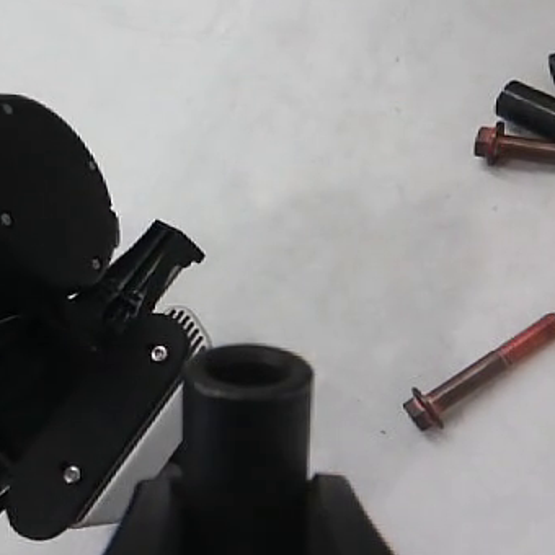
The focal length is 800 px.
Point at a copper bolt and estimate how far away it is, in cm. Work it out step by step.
Location: (425, 408)
Edge pixels: (413, 418), (549, 314)
Span in the image = √((549 − 413)² + (418 − 314)²) = 171 px
True span ≈ 7.3 cm
Distance = focal length × true span / span in the image = 800 × 7.3 / 171 = 34.2 cm
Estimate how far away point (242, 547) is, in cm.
10.6
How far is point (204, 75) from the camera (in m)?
0.48
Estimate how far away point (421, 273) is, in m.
0.38
